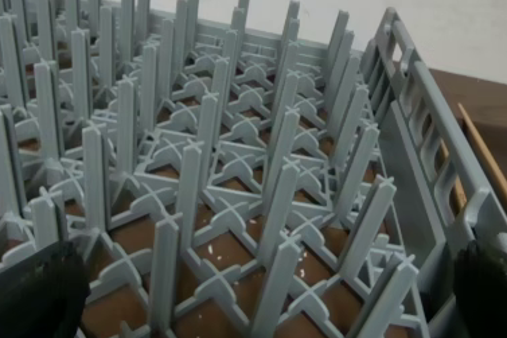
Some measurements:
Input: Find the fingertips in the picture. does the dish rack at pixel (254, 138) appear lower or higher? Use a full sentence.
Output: The dish rack at pixel (254, 138) is higher in the picture.
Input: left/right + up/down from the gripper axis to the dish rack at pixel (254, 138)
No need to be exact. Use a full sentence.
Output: To line the gripper up with the dish rack at pixel (254, 138) in its own frame, it should move 0.01 m to the left and 0.11 m down.
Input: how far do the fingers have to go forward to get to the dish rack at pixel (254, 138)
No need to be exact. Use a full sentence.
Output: Along where the gripper points, the separation between its tips and the dish rack at pixel (254, 138) is 0.25 m.
